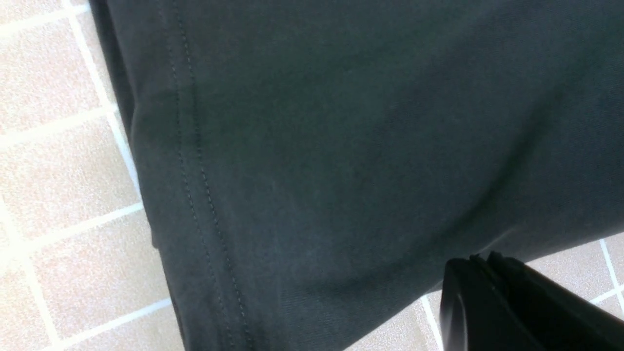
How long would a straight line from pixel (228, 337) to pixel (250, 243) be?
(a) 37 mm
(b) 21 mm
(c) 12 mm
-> a
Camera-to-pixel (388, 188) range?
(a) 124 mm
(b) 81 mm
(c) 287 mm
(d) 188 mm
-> d
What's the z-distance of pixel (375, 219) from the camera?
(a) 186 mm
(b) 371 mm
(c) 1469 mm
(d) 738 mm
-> a
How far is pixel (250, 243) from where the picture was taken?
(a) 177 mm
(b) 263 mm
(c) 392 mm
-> a
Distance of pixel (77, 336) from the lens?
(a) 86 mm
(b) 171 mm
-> b
